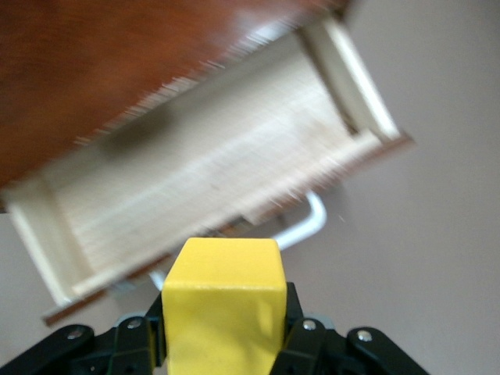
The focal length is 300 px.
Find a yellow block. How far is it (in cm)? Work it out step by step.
Position in the image: (224, 291)
Edge pixels: (163, 306), (285, 306)
Apparent size = 285 − 163 = 122 px
Physical size ≈ 4.9 cm
Distance = focal length × physical size ÷ apparent size = 300 × 4.9 ÷ 122 = 12.0 cm
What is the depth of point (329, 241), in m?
0.412
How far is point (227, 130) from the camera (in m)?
0.300
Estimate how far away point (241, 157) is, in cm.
29.9
